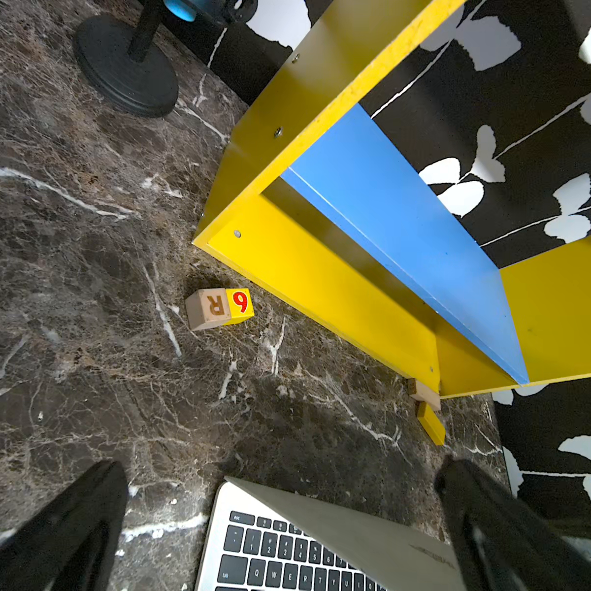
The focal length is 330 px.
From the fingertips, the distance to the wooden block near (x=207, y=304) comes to 22.1 cm.
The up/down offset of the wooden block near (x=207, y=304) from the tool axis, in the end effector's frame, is 6.2 cm down.
